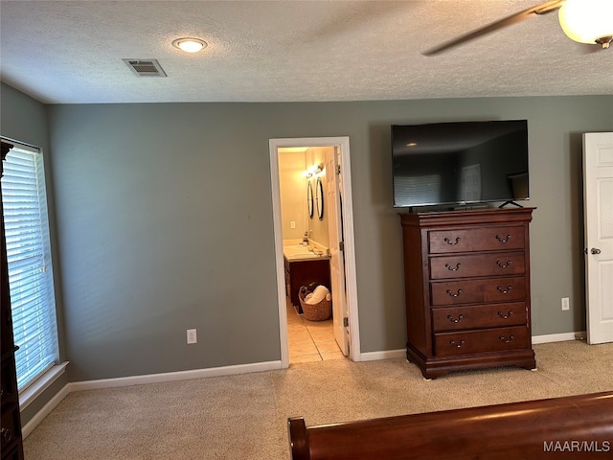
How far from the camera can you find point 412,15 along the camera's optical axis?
6.63 ft

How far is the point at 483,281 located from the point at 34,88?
362 cm

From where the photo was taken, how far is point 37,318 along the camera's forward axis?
10.1 ft

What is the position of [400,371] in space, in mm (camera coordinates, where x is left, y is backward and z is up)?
(-794, -3512, -1189)

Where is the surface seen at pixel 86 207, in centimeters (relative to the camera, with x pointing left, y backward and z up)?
(179, -340, 18)

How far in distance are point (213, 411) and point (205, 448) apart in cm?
47

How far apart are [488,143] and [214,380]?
9.99ft

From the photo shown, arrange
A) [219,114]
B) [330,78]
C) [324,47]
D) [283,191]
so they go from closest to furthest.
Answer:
[324,47]
[330,78]
[219,114]
[283,191]

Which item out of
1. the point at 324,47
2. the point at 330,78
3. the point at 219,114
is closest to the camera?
the point at 324,47

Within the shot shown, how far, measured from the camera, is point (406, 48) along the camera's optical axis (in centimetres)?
246

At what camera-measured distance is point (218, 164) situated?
11.6 feet

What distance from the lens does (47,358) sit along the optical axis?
321 cm

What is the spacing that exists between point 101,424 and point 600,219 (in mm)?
4477

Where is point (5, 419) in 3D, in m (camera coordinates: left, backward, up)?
(1.33, -1.85, -0.84)

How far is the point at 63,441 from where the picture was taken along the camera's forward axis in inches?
105

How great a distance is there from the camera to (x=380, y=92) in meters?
3.44

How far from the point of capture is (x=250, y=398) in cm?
315

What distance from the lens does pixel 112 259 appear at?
11.3 ft

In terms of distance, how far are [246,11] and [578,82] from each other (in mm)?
2992

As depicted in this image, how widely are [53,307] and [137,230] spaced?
0.86 m

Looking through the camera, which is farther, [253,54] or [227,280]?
[227,280]

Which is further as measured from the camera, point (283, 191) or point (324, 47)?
point (283, 191)

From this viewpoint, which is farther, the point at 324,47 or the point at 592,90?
the point at 592,90
